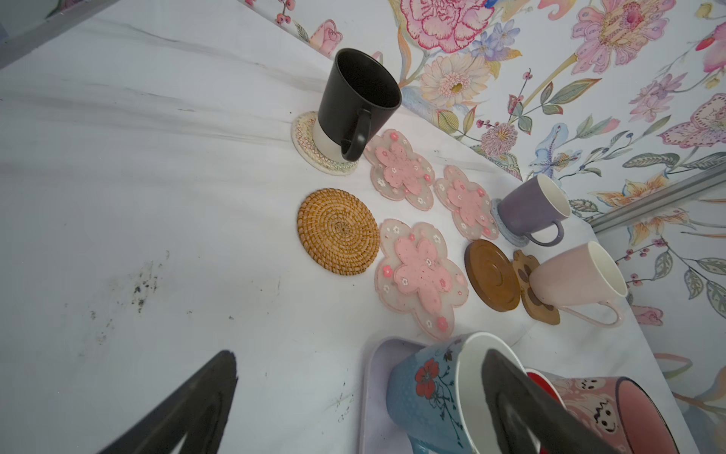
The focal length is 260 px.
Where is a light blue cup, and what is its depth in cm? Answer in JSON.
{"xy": [435, 394], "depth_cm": 17.8}
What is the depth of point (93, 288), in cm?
18.3
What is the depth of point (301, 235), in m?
0.278
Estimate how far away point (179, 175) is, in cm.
24.8
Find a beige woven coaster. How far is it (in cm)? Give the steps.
Pixel: (336, 223)
Endpoints: (305, 200), (372, 262)
Span in the image = √((372 − 305)² + (262 − 200)²) = 91 px
True span ≈ 10.5 cm
Depth = focal length × true span / span in the image = 260 × 10.5 / 91 = 30.0 cm
